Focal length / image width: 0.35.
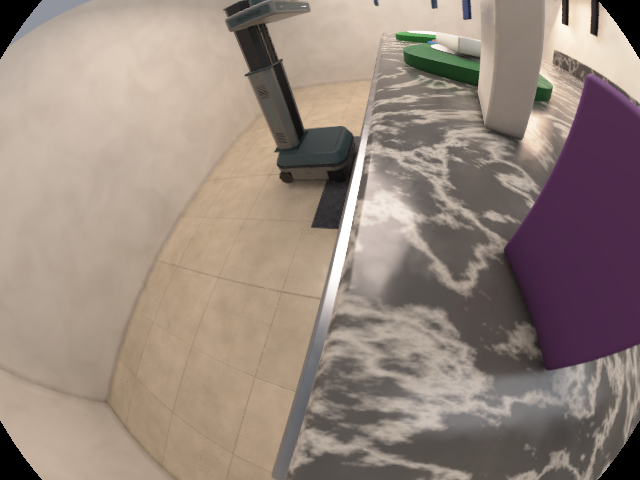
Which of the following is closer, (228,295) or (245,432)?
(245,432)

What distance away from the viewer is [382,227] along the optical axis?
21.7 cm

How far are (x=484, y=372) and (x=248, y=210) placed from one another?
1.730 metres

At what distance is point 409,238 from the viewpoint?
7.99 inches

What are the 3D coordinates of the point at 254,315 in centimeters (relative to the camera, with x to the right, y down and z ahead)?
(-36.9, 42.5, 116.1)

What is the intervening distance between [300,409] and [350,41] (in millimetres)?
3929

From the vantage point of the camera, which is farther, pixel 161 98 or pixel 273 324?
pixel 161 98

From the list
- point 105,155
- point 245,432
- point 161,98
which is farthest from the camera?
point 161,98

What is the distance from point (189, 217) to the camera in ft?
6.067

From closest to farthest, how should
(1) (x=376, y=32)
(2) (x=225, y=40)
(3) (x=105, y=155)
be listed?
1. (3) (x=105, y=155)
2. (2) (x=225, y=40)
3. (1) (x=376, y=32)

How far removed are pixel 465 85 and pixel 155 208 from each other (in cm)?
224.1

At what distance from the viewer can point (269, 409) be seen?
33.30 inches

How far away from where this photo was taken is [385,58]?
2.159 ft

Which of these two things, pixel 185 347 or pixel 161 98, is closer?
pixel 185 347

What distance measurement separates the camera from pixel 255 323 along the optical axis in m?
1.132

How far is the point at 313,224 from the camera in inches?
55.99

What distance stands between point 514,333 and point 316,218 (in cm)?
135.2

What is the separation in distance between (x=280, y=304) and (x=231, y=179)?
1427mm

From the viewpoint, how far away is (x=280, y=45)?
262.5 centimetres

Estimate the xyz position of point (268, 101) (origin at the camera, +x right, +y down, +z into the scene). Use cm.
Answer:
(-33.5, -90.2, 122.1)

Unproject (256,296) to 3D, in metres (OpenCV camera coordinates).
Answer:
(-0.370, 0.330, 1.227)

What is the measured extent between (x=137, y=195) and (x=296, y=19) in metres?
3.339

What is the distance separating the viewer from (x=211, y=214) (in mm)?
1773
